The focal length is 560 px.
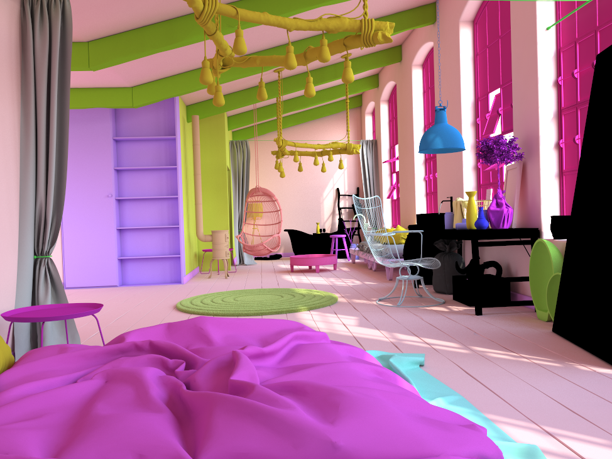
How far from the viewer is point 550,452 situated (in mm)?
2252

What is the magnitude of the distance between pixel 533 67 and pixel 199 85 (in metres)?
4.58

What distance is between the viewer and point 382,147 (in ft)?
40.4

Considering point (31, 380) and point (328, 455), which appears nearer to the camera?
point (328, 455)

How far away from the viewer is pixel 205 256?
11.0m

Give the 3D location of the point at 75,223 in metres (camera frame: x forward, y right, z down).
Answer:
(8.68, -3.59, -0.09)

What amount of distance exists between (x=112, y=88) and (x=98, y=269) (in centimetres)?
278

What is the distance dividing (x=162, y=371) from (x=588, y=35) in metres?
4.65

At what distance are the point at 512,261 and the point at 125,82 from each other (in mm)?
5516

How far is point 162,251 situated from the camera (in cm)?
904

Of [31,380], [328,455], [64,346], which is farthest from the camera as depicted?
[64,346]

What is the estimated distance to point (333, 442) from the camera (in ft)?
5.07

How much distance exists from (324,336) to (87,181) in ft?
22.7

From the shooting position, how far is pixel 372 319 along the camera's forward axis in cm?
531

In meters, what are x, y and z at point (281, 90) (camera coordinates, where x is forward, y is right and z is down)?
(10.14, -0.45, -2.53)

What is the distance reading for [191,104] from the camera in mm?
9985

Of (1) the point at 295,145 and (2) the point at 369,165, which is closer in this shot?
(1) the point at 295,145

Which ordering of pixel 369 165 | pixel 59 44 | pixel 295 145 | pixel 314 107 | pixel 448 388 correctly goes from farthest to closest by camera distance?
pixel 314 107
pixel 369 165
pixel 295 145
pixel 59 44
pixel 448 388

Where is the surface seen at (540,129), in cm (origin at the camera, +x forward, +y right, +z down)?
(539, 227, -96)

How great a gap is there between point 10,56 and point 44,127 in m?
0.54

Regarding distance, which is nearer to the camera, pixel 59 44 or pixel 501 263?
pixel 59 44

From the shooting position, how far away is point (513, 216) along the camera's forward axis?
5.66 metres

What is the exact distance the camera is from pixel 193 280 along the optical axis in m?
9.35
